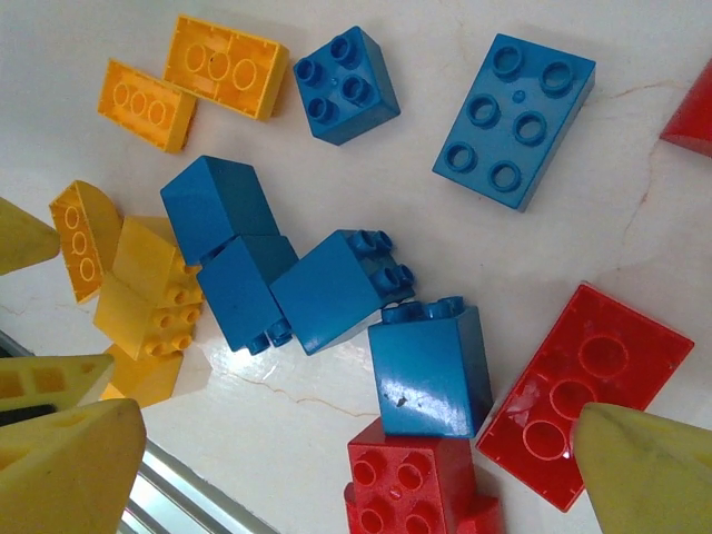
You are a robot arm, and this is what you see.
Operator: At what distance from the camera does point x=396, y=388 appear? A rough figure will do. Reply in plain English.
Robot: Approximately 147 millimeters.
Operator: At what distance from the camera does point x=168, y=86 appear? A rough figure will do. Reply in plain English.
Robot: Approximately 218 millimeters.
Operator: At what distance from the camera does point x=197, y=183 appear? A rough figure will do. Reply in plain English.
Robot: Approximately 187 millimeters.
